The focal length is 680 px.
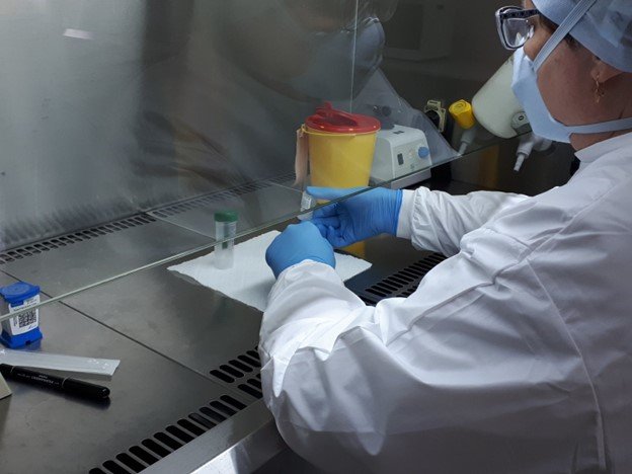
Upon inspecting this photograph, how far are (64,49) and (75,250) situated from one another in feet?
1.24

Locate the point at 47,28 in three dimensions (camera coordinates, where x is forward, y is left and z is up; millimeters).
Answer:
(1183, 465, 360)

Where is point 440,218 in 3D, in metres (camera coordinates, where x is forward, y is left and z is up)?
(1.50, -0.27, 0.04)

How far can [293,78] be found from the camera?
1487mm

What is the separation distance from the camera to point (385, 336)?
33.3 inches

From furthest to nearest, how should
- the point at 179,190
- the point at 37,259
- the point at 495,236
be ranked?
the point at 179,190 > the point at 37,259 > the point at 495,236

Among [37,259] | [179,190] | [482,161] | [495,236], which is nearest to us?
[495,236]

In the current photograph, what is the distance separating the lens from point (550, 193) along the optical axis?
83 cm

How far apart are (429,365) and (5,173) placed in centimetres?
85

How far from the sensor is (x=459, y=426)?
79cm

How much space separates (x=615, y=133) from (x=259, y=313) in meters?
0.68

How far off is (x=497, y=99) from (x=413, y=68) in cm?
21

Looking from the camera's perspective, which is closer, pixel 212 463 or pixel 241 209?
pixel 212 463

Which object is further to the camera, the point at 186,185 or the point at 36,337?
the point at 186,185

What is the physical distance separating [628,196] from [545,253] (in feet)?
0.37

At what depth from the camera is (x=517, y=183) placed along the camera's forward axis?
2.19 metres

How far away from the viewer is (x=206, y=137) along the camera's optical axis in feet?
4.76

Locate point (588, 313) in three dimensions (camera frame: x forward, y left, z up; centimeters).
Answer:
(74, -30, -8)

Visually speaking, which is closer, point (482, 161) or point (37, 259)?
point (37, 259)

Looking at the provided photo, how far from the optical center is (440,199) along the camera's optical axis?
4.99ft

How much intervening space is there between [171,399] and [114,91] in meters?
0.63

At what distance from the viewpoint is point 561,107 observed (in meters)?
0.91

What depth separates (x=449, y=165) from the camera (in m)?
2.22
